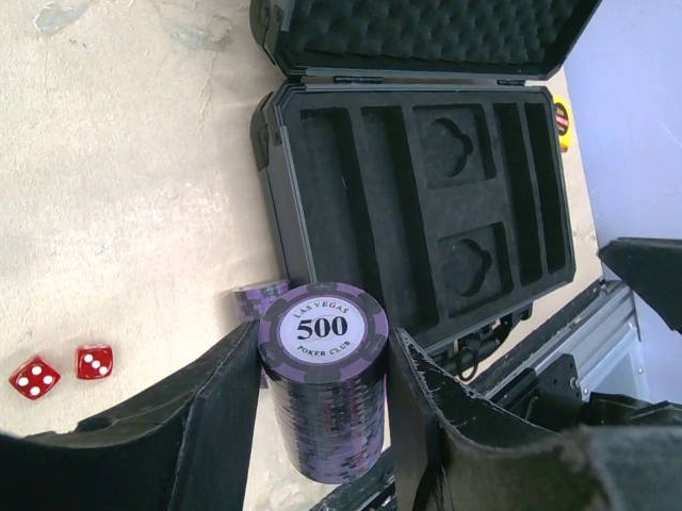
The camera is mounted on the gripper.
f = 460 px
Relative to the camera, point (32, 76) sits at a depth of 25.9cm.
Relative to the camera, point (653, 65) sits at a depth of 55.4cm.
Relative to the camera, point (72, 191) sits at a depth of 26.8cm.
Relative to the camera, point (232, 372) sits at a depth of 10.5cm.
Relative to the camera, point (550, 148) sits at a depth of 47.9cm.
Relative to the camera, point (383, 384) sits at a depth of 14.4cm.
